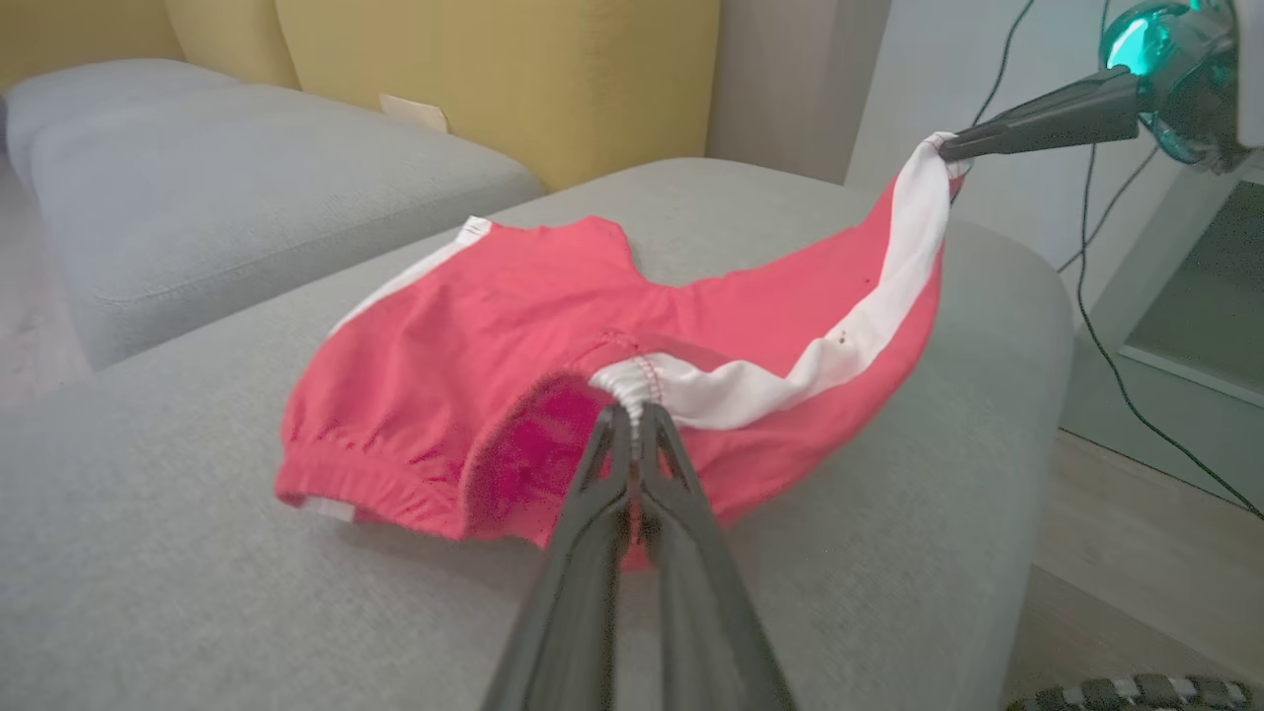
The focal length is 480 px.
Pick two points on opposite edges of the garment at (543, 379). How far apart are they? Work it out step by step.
Actual size ≈ 26.8 cm
Edge pixels: (282, 426), (935, 309)
Apparent size = √((935 − 282)² + (426 − 309)²) = 663 px
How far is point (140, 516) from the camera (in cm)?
19.6
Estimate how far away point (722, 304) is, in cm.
29.2
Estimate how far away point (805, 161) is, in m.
0.826
